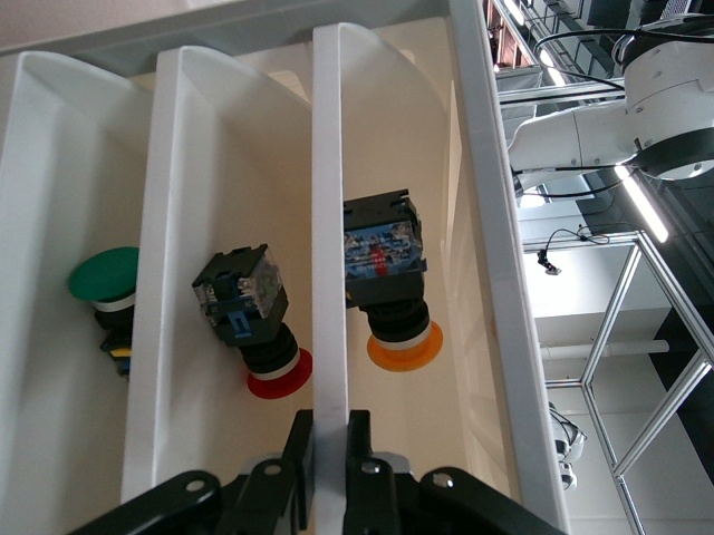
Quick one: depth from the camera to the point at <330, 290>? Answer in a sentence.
The point at <330, 290> lies at roughly 154 millimetres from the camera.

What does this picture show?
A black gripper reaches over a white divided bin holding push-buttons with green, red and orange caps, with a white robot arm and metal framing in the background.

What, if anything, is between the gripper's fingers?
The edge of a white divider is between the gripper's two fingers.

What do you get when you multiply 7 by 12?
Multiplying 7 by 12 gives 84.

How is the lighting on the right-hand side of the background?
Bright strip lights against darker areas

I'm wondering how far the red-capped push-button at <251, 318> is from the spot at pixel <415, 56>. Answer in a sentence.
The vector from the spot at pixel <415, 56> to the red-capped push-button at <251, 318> has a length of 144 millimetres.

